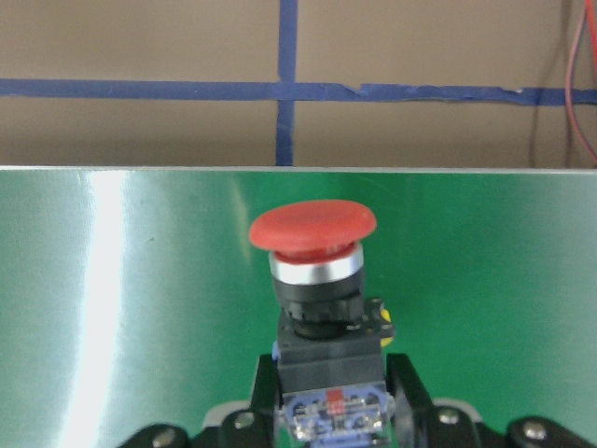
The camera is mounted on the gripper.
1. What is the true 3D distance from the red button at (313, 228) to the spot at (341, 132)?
12.5 centimeters
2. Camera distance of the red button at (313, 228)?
13.8 centimeters
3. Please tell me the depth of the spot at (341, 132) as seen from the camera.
24.9 centimeters
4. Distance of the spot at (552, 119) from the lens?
24.6 centimeters
